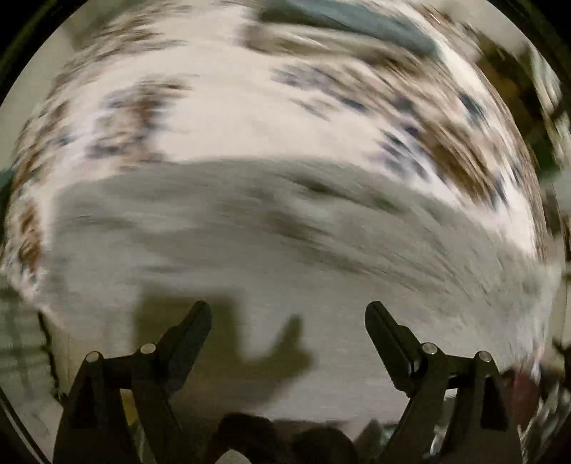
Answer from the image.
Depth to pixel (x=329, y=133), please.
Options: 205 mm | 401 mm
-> 205 mm
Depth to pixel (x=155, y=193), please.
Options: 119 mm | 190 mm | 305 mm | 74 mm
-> 190 mm
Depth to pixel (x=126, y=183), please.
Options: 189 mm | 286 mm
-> 189 mm
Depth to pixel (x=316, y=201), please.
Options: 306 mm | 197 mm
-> 197 mm
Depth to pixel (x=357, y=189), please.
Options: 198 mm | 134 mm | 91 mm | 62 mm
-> 198 mm
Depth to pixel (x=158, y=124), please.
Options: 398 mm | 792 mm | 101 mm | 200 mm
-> 200 mm
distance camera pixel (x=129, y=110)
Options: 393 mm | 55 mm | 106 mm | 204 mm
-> 204 mm
